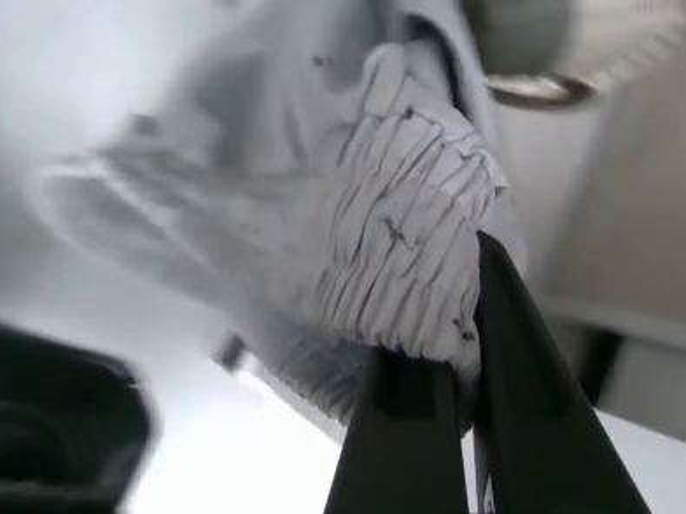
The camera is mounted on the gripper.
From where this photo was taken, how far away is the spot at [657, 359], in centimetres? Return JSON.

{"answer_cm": 100.9}

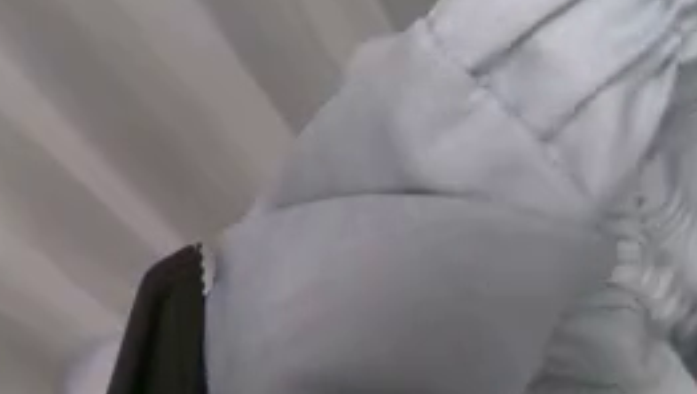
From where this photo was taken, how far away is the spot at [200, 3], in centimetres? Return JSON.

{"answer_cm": 115.6}

